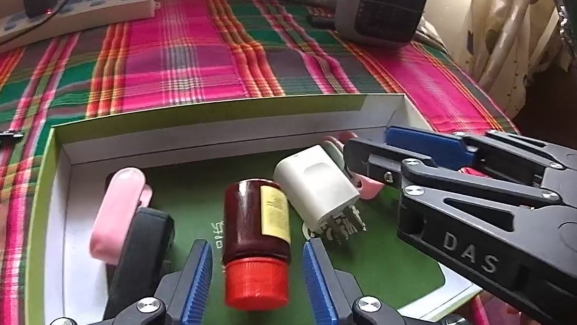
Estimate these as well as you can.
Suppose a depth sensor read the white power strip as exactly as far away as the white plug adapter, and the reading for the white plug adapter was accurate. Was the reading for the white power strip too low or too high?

too low

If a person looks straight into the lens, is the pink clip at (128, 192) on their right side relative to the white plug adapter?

yes

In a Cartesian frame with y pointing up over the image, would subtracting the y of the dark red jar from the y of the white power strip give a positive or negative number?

positive

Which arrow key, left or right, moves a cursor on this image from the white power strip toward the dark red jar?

right

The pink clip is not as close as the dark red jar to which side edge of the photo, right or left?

right

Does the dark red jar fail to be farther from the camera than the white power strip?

yes

